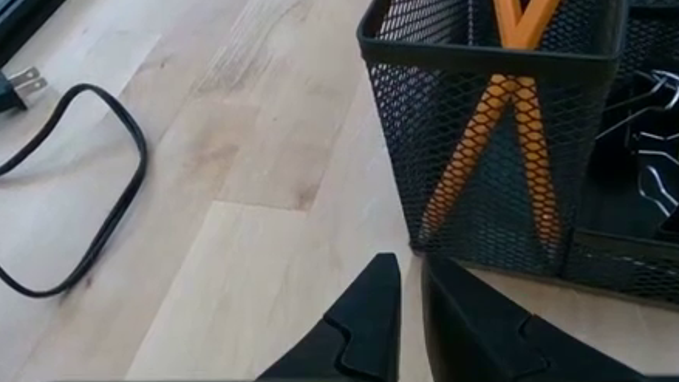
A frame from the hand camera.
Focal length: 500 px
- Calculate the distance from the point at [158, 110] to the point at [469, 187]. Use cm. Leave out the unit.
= 19.2
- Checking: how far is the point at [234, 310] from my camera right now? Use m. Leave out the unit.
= 0.194
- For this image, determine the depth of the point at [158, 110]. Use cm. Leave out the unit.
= 27.3
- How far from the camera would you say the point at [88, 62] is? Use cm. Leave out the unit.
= 31.6
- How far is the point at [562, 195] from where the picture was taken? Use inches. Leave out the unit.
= 5.2
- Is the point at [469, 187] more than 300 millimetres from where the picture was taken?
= Nope.
